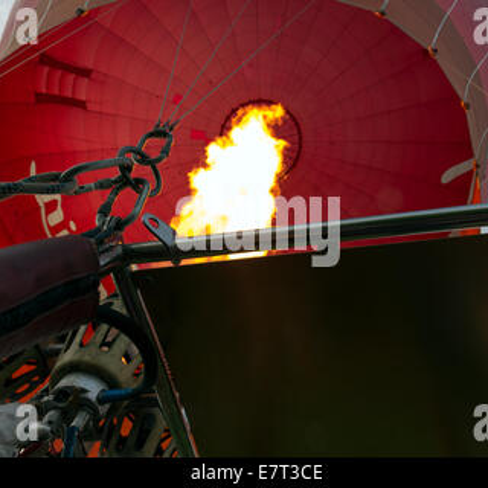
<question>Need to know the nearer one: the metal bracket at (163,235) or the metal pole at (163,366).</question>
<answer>the metal bracket</answer>
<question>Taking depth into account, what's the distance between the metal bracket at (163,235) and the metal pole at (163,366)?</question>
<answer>263 mm</answer>
